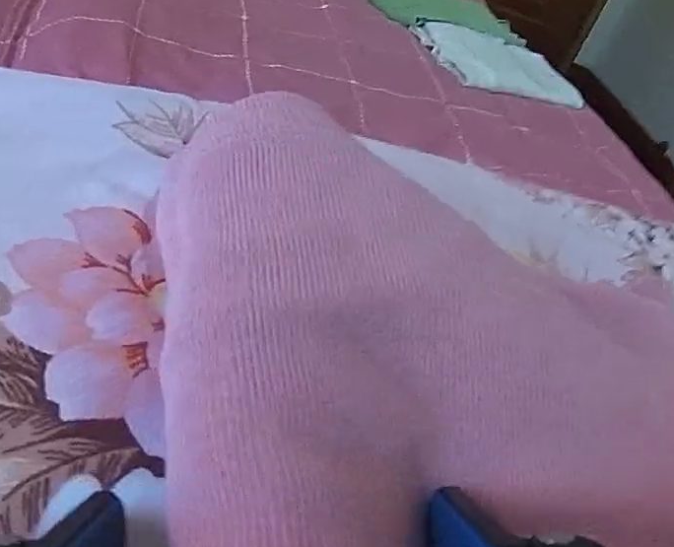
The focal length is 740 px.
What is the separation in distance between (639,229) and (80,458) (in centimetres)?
30.1

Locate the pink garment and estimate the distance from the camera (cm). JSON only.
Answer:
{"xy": [395, 376], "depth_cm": 15.0}

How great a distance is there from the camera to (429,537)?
128 mm

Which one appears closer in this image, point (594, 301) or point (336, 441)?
point (336, 441)

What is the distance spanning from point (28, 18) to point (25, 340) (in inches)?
33.15

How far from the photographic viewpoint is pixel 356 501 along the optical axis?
0.125m

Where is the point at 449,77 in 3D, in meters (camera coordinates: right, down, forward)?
(0.177, -0.306, 1.113)

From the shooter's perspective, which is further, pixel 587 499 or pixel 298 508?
pixel 587 499

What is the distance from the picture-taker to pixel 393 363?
0.498ft

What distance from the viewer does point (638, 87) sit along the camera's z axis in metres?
3.008

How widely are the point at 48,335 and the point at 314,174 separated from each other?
0.079 m

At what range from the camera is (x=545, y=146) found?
1047 millimetres

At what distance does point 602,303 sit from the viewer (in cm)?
22.2

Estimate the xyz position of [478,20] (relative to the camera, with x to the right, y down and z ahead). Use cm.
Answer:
(27.6, -49.0, 135.1)

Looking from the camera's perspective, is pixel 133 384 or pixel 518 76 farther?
pixel 518 76

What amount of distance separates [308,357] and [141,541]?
0.055 m

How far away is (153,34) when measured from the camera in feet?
2.823

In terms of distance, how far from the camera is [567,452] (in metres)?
0.157
